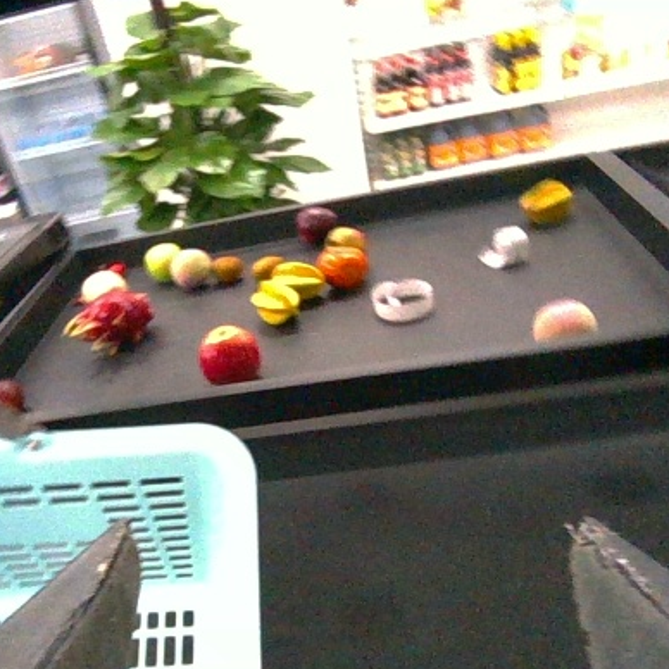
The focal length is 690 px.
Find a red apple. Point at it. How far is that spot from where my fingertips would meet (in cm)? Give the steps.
Where the fingertips would meet: pixel (340, 536), depth ≈ 10.0 cm
Red apple: pixel (230, 354), depth ≈ 100.9 cm
Forward = object depth − fingertip depth = 100.9 − 10.0 = 90.9 cm
Right of the fingertips ≈ -9.1 cm
Down from the fingertips ≈ -6.4 cm
Distance = √(forward² + right² + down²) = √(90.9² + (-9.1)² + (-6.4)²) = 91.6 cm
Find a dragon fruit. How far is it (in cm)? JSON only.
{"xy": [109, 319], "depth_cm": 115.9}
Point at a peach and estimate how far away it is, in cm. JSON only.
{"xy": [564, 319], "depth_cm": 92.8}
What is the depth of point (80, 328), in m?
1.153
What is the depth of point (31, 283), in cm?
137.7
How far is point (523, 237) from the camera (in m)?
1.188
